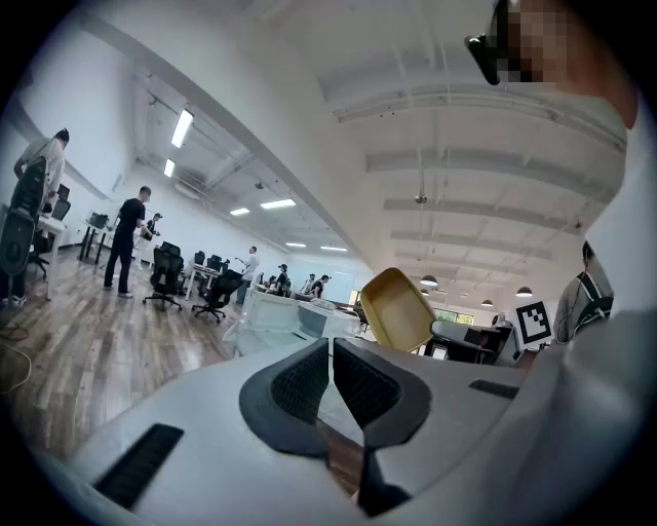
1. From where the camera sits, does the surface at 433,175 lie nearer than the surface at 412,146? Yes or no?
no
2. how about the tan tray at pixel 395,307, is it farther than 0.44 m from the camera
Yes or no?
no
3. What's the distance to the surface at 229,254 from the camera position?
~5.71 m
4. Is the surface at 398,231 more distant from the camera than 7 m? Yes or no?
no
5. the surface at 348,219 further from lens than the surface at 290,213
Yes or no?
no
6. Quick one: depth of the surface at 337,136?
~1.86 m
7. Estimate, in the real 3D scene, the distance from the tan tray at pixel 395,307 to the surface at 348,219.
~2.40 m
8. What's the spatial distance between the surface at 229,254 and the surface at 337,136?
~5.87 m
